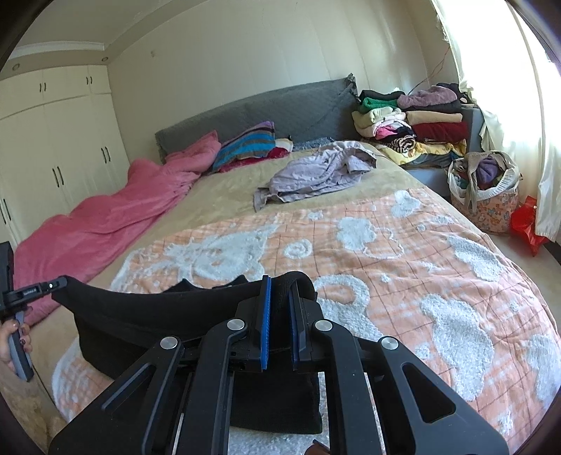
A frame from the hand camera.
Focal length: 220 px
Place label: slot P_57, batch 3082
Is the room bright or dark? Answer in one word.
Bright
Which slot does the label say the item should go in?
The label says it should go in slot P_57.
Estimate depth: the spot at column 441, row 167.
1181 mm from the camera.
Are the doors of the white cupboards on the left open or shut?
The white cupboard doors are shut.
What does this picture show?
It shows a bedroom with a large bed covered in a pink and white patterned cover, with dark clothing laid on it, piles of folded fabric and white cupboards, and black gripper parts in the foreground.
Next: depth of the spot at column 209, row 114 minus depth of the quilt located at column 403, row 252.
1540 mm, approximately.
